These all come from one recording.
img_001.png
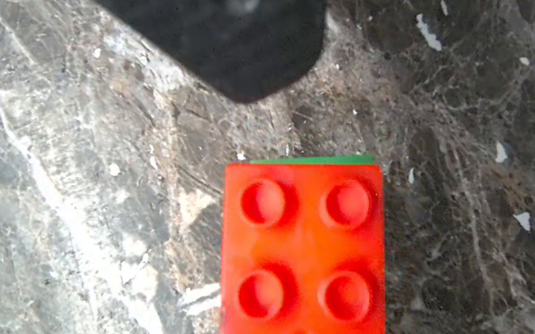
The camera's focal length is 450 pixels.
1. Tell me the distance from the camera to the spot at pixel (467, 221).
18.6 cm
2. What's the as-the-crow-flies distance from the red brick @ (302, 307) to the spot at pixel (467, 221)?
13.6 cm
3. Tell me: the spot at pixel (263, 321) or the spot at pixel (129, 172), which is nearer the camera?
the spot at pixel (263, 321)
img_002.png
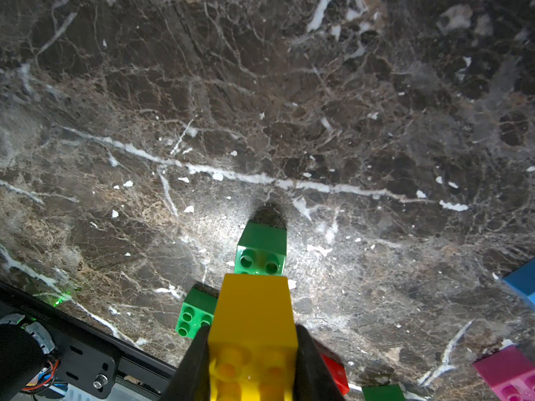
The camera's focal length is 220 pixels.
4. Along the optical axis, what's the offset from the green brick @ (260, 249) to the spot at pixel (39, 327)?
7.0 cm
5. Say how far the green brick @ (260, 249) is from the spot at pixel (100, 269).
16.9 cm
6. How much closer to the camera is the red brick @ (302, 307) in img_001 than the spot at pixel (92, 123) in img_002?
9.2 cm
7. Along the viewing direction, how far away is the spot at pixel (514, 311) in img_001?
18.2 cm
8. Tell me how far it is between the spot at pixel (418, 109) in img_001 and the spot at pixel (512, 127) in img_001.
4.1 cm
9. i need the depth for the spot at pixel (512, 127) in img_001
19.0 cm
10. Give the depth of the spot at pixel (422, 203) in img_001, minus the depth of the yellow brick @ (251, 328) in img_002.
10.7 cm
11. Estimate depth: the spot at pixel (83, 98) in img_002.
16.3 cm
